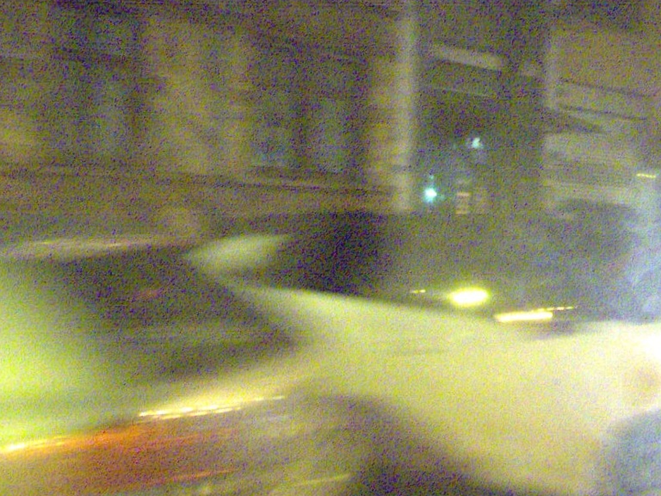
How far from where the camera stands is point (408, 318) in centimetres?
429

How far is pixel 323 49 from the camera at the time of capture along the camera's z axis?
1362 cm

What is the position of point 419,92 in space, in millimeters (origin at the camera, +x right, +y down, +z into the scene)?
(1574, -2577, 14629)

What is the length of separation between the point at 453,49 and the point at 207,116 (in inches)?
209

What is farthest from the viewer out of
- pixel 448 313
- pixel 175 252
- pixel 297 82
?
pixel 297 82

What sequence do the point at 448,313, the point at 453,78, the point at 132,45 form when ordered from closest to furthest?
the point at 448,313 → the point at 132,45 → the point at 453,78

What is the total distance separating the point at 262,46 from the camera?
14.5 meters

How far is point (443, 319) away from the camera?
4.22 metres

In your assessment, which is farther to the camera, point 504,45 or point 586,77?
point 586,77

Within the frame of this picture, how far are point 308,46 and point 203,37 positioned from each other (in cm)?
189

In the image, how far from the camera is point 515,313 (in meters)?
4.04

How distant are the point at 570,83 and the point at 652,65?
272 centimetres

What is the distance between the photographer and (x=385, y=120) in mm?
14247

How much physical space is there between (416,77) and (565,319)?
36.3 ft

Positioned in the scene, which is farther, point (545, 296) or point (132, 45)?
point (132, 45)

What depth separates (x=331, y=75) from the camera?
50.8 feet

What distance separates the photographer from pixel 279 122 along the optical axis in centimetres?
1713

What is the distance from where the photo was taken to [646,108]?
18.5 m

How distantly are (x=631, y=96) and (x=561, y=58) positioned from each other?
254 cm

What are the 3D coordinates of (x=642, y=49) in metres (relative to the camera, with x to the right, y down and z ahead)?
(6.89, -4.20, 18.18)

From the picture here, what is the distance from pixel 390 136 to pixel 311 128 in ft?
5.02

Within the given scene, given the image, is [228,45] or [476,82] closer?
[228,45]

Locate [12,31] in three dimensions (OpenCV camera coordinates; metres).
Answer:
(-3.81, -2.52, 10.69)
